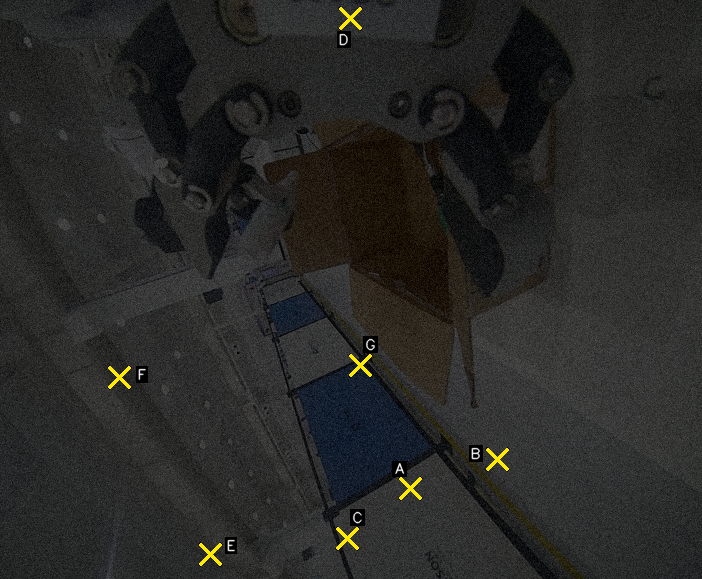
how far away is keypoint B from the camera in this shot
1.63 m.
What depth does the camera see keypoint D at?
0.05 m.
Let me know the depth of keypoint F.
4.40 m.
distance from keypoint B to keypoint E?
6.57 m.
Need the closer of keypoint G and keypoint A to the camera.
Keypoint A.
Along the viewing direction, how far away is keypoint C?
1.79 m.
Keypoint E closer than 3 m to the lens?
No.
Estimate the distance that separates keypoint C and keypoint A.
0.58 m.
